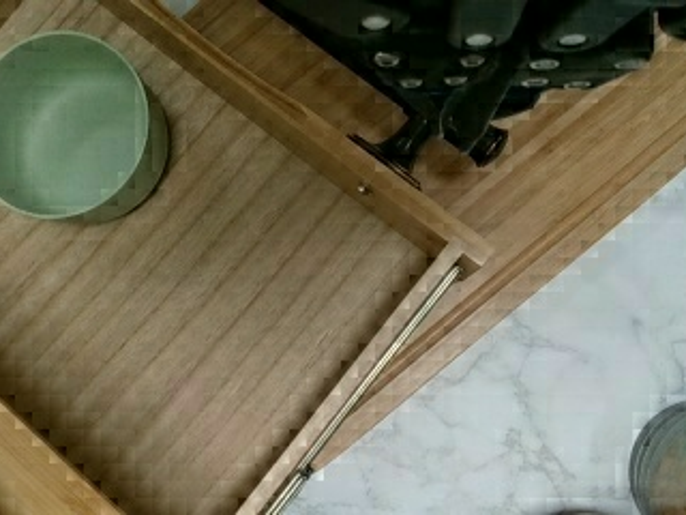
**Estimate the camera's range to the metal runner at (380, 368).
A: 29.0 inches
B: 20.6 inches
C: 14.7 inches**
C

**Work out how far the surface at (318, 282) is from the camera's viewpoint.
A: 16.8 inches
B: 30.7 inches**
A

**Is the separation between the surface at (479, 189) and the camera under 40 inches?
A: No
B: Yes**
B

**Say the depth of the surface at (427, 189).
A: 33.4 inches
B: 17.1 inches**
B

